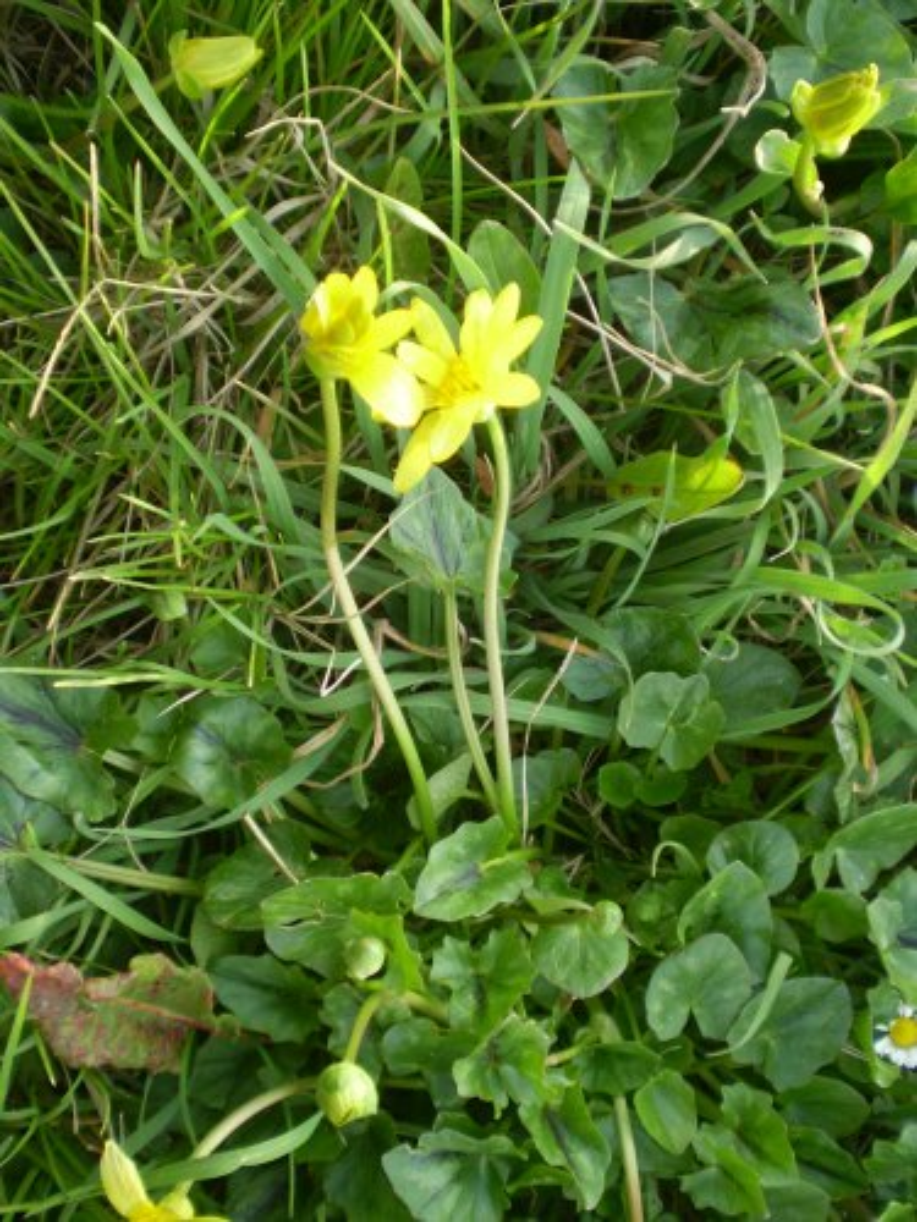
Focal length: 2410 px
the pale green bud sheath seen at (211, 62) breadth (centimetres): 0.9
the pale green bud sheath seen at (211, 62) long side (centimetres): 1.7
camera-nearest of the glossy green leaf seen at (717, 318) and the yellow flower seen at (465, 375): yellow flower
bigger of the green flower stem seen at (355, 609) and the glossy green leaf seen at (717, 318): green flower stem
spatial distance the lesser celandine plant seen at (390, 399) to the pale green bud sheath seen at (211, 62) (centimetres): 9.4
the yellow flower seen at (465, 375) span (centimetres): 3.9
